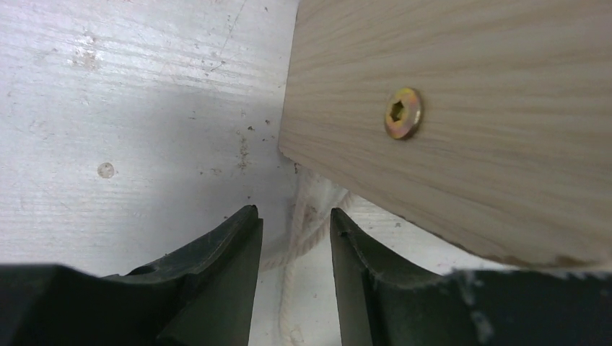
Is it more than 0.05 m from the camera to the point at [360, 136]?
Yes.
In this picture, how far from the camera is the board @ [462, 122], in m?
0.057 m.
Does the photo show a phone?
No.
